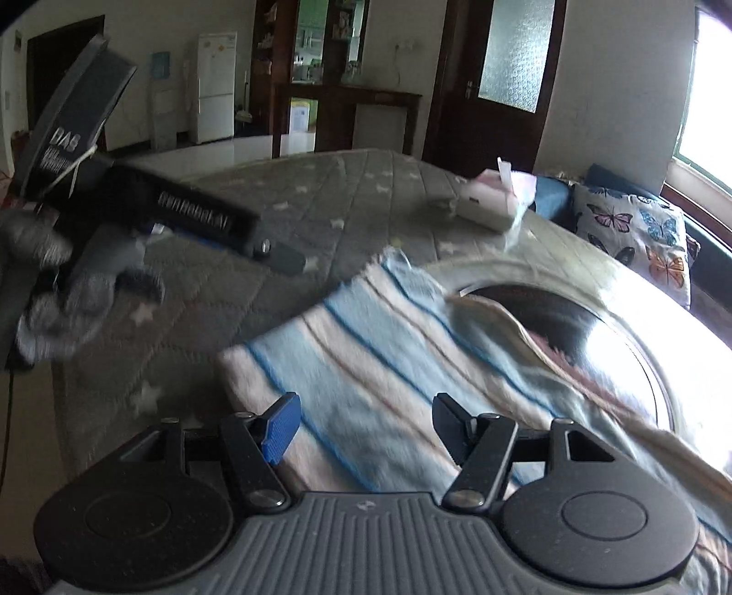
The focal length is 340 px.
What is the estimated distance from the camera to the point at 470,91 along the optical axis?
6.668 feet

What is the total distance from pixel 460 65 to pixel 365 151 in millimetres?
2039

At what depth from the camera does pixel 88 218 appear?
0.131 metres

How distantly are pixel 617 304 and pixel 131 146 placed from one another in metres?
4.734

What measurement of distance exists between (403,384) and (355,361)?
0.033 m

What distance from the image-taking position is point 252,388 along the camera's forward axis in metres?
0.182

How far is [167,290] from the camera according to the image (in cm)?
26.7

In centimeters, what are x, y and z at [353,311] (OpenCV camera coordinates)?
(-0.9, -0.4, 24.1)

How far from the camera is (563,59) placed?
1260mm

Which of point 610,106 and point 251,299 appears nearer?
point 251,299

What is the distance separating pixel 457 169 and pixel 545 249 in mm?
2127

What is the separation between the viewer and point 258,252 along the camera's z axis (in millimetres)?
183

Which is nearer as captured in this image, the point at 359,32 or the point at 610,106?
the point at 610,106

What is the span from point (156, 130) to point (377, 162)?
13.169 ft

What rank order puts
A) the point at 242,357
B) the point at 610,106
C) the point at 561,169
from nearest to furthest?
the point at 242,357 → the point at 610,106 → the point at 561,169

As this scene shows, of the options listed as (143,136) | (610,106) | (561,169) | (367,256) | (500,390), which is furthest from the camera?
(143,136)

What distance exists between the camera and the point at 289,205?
1.401ft

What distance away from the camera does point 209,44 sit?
2.615 meters

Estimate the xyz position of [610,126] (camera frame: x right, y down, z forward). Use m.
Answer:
(1.329, -1.033, 1.261)

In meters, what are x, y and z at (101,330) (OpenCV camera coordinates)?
(-0.219, 0.011, 0.220)

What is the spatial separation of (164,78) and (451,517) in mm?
4692

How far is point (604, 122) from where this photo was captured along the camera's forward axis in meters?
1.280

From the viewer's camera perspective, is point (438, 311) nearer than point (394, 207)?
Yes
